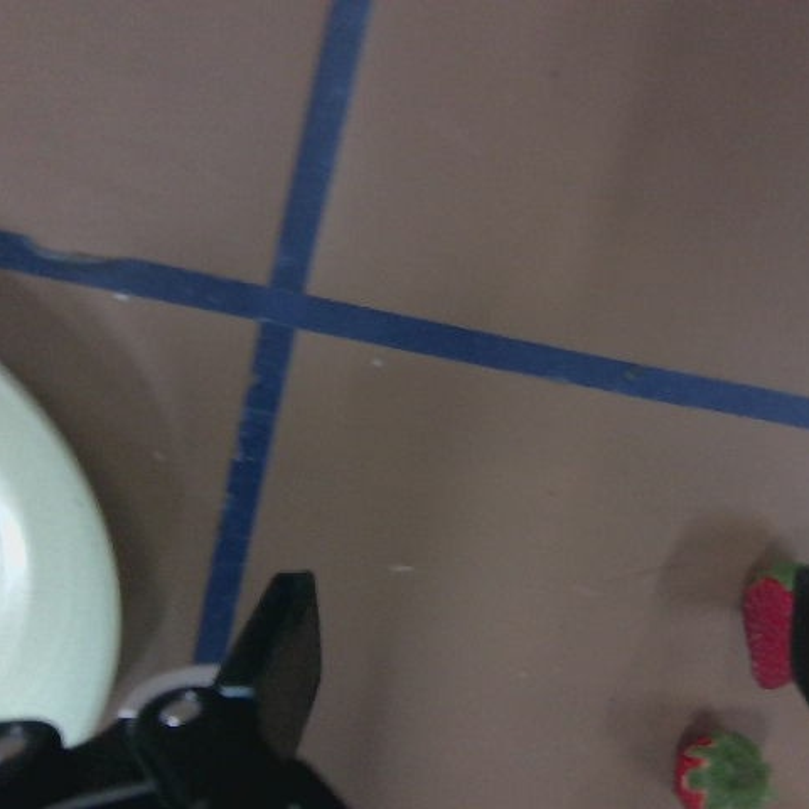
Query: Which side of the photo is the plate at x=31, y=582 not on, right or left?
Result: Right.
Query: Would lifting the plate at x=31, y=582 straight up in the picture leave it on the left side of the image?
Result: Yes.
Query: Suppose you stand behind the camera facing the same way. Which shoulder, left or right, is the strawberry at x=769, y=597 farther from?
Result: Left.
